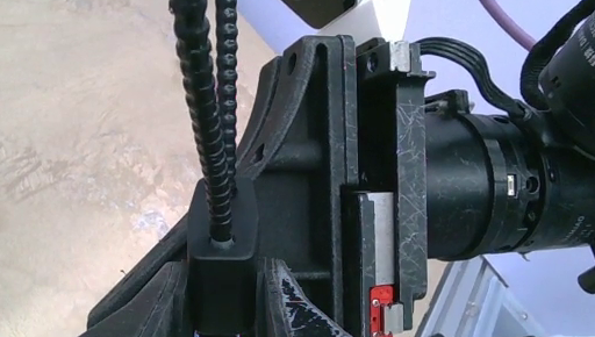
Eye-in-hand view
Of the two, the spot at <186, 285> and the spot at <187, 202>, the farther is the spot at <187, 202>.
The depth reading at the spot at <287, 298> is 11.0cm.
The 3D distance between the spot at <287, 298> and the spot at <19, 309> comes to 30.5cm.
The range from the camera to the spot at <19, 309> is 33.3cm.
